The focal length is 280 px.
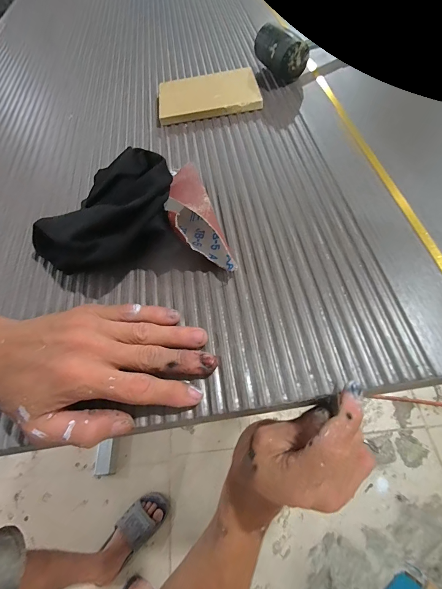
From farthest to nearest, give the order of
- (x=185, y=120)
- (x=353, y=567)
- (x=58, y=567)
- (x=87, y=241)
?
(x=353, y=567) → (x=58, y=567) → (x=185, y=120) → (x=87, y=241)

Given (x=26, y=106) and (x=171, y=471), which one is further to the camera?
(x=171, y=471)

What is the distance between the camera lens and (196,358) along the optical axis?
20.5cm

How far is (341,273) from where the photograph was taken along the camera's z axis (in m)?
0.239

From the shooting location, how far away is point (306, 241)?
0.857 ft

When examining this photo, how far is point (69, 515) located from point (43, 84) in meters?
1.306

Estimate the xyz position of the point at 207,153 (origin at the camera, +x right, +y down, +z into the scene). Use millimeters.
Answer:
(-16, -172, 344)

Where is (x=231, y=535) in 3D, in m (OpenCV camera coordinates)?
(0.008, 0.201, 0.236)

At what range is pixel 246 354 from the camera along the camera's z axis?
215mm

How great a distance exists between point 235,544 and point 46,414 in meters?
0.188

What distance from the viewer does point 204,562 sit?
0.239 meters

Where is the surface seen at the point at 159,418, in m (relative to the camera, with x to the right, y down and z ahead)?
(-0.043, 0.088, 0.200)

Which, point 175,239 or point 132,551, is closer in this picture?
point 175,239

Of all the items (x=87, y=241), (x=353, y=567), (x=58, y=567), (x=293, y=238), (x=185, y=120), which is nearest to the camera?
(x=87, y=241)

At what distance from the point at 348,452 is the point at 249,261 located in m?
0.160

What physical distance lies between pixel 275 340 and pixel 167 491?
92.9 cm

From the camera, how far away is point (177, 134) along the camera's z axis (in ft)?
1.229

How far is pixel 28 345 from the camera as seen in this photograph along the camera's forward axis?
0.635ft

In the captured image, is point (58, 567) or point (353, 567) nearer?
point (58, 567)

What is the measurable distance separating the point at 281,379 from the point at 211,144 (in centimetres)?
29.5

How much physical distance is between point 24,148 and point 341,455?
100.7cm

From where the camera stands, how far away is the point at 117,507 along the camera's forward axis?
0.904 meters

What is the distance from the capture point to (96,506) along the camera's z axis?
910mm
